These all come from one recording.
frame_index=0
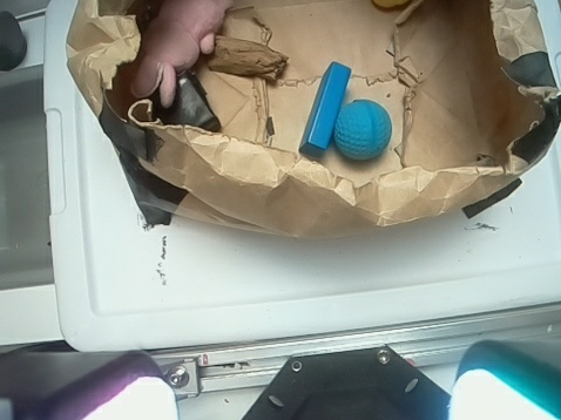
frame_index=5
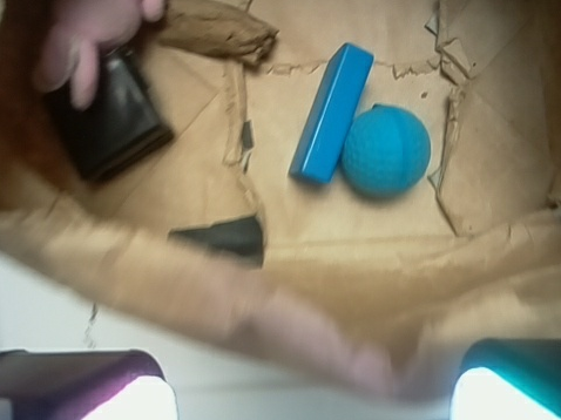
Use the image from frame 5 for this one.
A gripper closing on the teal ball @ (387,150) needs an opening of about 38 millimetres.
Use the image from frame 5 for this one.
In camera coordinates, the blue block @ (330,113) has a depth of 168 millimetres.
